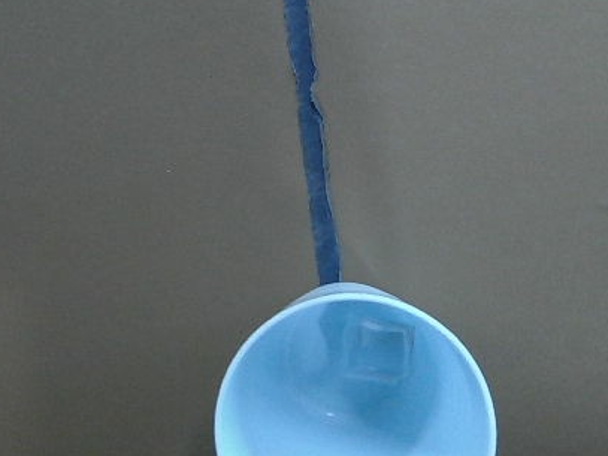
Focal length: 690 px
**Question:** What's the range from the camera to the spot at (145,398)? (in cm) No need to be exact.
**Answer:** That's 28 cm.

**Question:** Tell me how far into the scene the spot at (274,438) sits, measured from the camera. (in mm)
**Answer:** The spot at (274,438) sits about 243 mm away.

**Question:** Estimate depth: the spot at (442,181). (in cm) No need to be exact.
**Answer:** 27 cm from the camera.

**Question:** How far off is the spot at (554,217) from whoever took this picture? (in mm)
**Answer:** Its depth is about 267 mm.

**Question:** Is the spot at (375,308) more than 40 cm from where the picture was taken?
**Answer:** no

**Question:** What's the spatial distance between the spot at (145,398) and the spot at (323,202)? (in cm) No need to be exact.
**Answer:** I get 11 cm.

